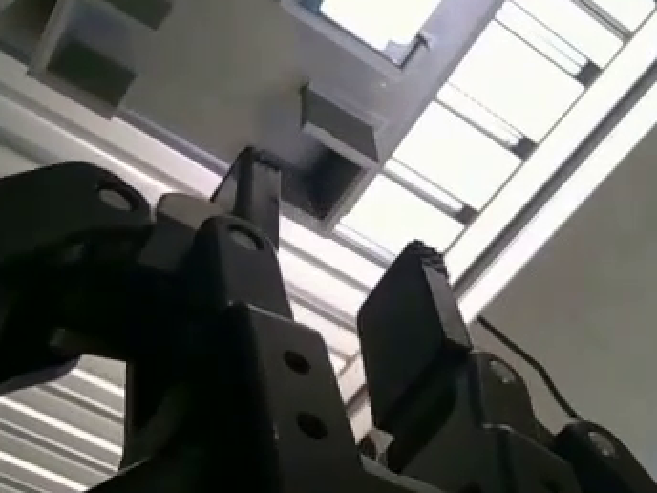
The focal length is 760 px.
**Question:** please estimate depth for point (x=552, y=279)
(A) 54 in
(B) 89 in
(C) 33 in
**Answer:** A

**Question:** please estimate depth for point (x=617, y=178)
(A) 50 in
(B) 6 in
(C) 24 in
(D) 12 in
**Answer:** A

**Question:** please estimate depth for point (x=54, y=220)
(A) 6 in
(B) 4 in
(C) 10 in
(D) 2 in
**Answer:** B

**Question:** please estimate depth for point (x=621, y=406)
(A) 62 in
(B) 33 in
**Answer:** A

**Question:** please estimate depth for point (x=262, y=192)
(A) 5 in
(B) 4 in
**Answer:** A

**Question:** please estimate depth for point (x=119, y=60)
(A) 12 in
(B) 8 in
**Answer:** A

**Question:** Is it more than 2.8 in from the camera to point (x=125, y=245)?
(A) Yes
(B) No
**Answer:** A

